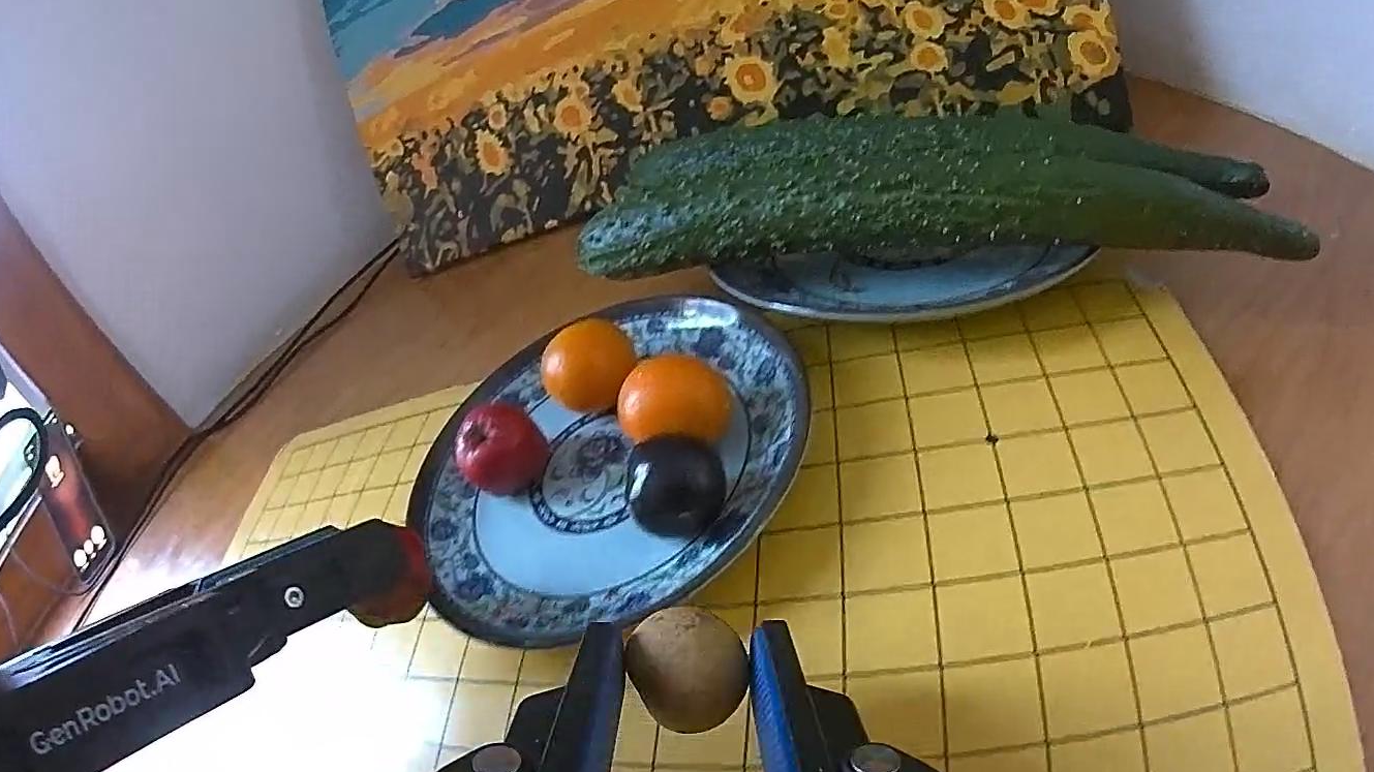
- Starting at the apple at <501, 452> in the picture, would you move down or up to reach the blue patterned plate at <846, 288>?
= up
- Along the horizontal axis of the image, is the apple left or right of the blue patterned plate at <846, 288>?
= left
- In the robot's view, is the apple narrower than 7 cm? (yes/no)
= yes
